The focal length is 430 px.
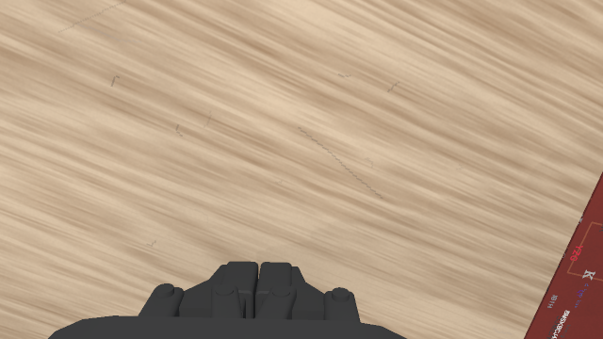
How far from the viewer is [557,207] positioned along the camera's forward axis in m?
0.131

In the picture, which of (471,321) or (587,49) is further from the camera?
(471,321)

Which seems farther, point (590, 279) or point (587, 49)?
point (590, 279)

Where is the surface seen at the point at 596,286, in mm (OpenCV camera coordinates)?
(96, 38, 139)

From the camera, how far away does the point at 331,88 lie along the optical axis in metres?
0.118

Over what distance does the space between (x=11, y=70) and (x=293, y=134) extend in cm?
7.7

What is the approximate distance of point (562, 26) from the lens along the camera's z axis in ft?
0.379

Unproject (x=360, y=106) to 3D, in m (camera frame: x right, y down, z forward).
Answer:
(0.016, -0.018, 0.120)

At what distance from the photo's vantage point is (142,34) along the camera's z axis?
11.3 centimetres

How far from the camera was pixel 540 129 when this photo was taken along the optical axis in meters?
0.124

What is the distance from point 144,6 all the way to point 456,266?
0.388ft

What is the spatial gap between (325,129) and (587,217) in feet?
0.281

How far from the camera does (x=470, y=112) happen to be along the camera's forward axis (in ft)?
0.399

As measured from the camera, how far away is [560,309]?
0.462ft

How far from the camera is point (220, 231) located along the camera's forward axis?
0.426ft

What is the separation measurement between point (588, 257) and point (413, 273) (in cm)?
5.5

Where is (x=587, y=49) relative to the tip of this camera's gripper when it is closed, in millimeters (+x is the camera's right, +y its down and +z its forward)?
(91, -71, -12)

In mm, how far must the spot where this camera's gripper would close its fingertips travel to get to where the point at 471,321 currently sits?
71

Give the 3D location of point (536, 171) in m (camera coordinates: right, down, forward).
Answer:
(0.070, 0.001, 0.127)

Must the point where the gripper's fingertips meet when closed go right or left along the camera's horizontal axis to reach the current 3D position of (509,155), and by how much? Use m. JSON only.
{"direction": "right", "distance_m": 0.074}

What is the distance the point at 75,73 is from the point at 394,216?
98mm

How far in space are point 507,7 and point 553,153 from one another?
45 mm

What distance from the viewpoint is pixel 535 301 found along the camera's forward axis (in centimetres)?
14.1
